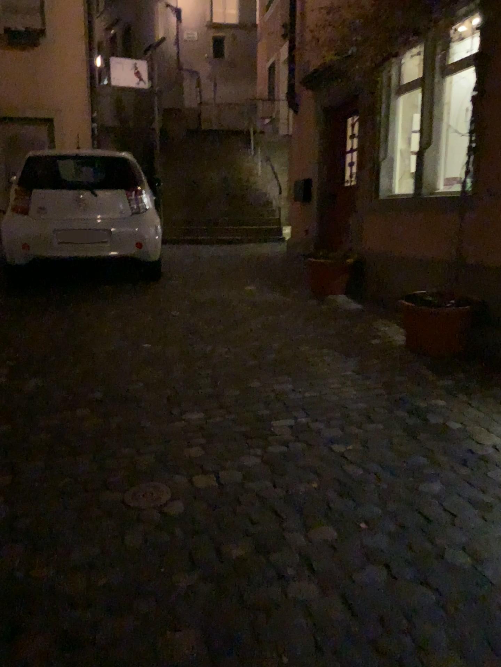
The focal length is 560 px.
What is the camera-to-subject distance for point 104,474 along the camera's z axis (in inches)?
94.0

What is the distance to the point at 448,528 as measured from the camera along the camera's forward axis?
2.00 meters

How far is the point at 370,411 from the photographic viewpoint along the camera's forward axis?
2967 millimetres

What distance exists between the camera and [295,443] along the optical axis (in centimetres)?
265

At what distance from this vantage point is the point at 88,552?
1.90m

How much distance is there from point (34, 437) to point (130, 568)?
1125 mm

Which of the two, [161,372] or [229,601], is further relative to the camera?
[161,372]

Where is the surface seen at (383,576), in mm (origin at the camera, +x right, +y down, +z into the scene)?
(430, 801, 1783)

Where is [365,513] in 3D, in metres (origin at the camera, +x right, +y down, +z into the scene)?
(0.44, 0.71, 2.10)

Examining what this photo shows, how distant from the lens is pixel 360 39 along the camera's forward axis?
13.7 feet

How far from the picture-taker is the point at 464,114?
12.9 ft

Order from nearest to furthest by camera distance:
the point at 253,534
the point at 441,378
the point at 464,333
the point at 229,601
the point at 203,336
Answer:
the point at 229,601 → the point at 253,534 → the point at 441,378 → the point at 464,333 → the point at 203,336

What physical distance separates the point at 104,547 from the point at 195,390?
139cm

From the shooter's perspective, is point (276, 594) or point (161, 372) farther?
point (161, 372)

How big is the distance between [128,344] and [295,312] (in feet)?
4.94

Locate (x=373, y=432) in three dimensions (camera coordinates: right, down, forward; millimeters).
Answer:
(608, 523, 2734)

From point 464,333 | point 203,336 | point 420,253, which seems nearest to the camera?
point 464,333

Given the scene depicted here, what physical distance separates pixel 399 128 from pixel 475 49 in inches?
47.4

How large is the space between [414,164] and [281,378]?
97.1 inches

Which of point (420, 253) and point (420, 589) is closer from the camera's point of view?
point (420, 589)

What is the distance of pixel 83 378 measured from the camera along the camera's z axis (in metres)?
3.45

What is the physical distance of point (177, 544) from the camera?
1.95m

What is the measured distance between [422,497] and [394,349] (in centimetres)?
189
